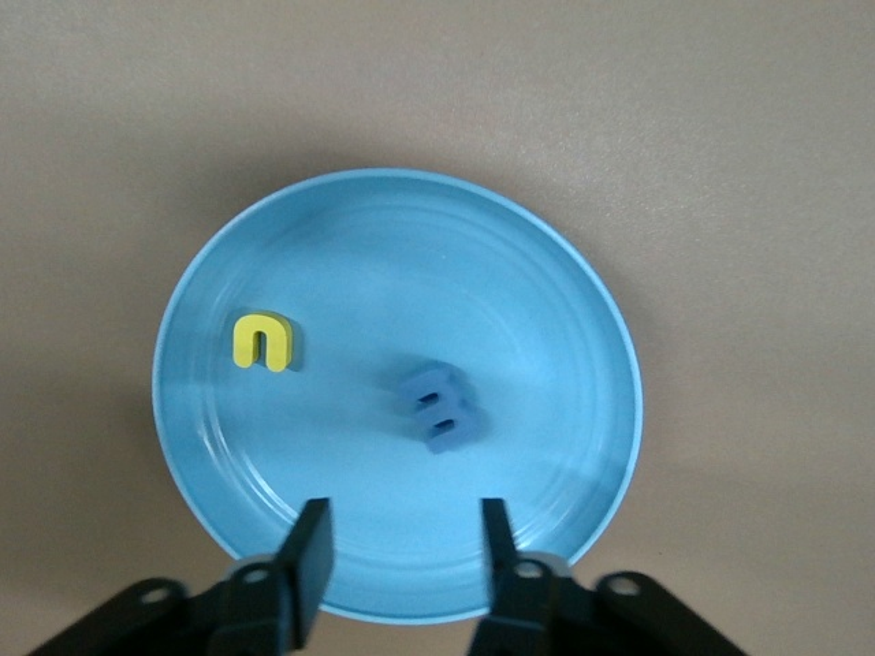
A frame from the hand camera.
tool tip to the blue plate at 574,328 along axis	5.6 cm
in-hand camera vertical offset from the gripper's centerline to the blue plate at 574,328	5.4 cm up
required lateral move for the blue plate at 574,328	Right
